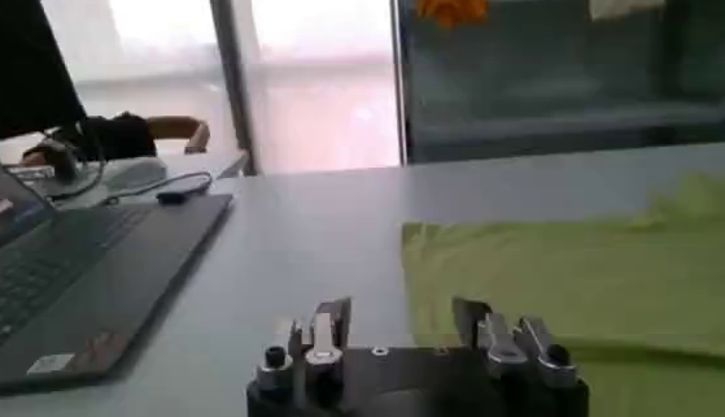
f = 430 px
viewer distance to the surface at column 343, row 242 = 48 cm
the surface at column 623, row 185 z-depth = 55 cm
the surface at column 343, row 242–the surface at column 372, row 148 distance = 142 cm
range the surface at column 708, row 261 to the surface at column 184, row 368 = 45 cm
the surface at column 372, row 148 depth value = 187 cm
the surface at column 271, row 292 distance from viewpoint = 40 cm
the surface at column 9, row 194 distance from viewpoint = 59 cm
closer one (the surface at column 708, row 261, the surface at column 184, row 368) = The surface at column 184, row 368
